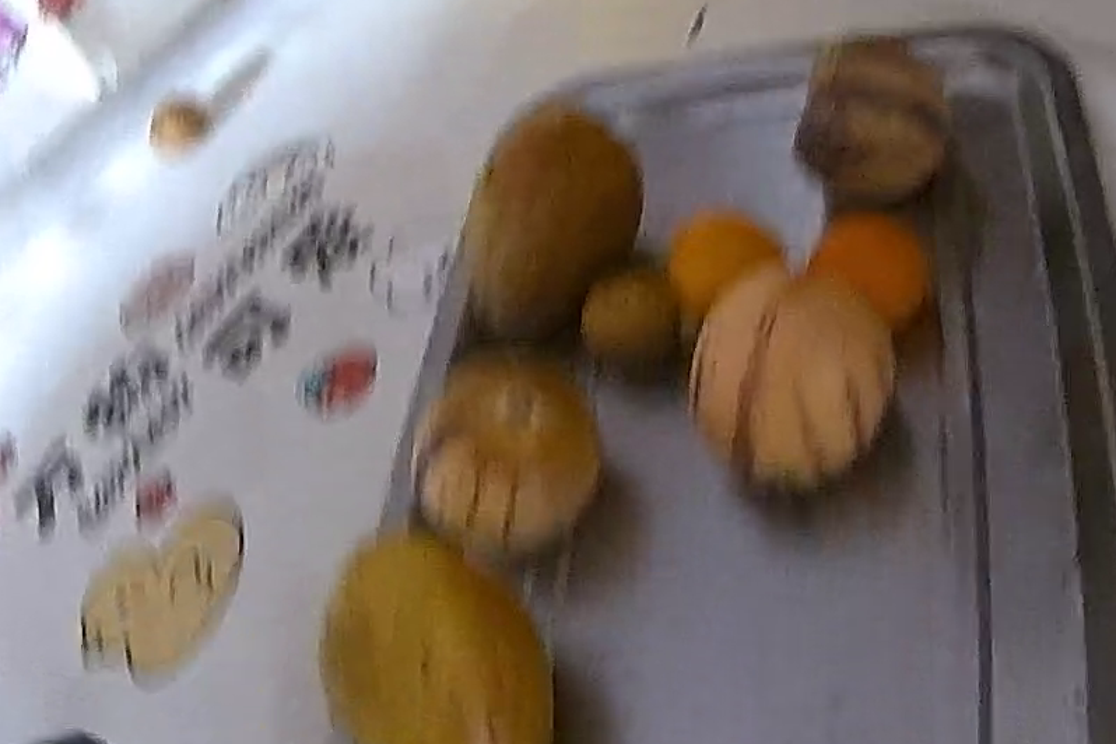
Which way along the image's horizontal axis does the orange at 876,256 need to go to meet the small brown fruit at 511,439? Reply with left or right.
=> left
The gripper's maximum opening is 0.09 metres. Is the small brown fruit at 511,439 too wide to go between the fingers?
=> nope
With respect to the image's vertical axis, is the small brown fruit at 511,439 displaced down or up from the orange at 876,256?
=> down
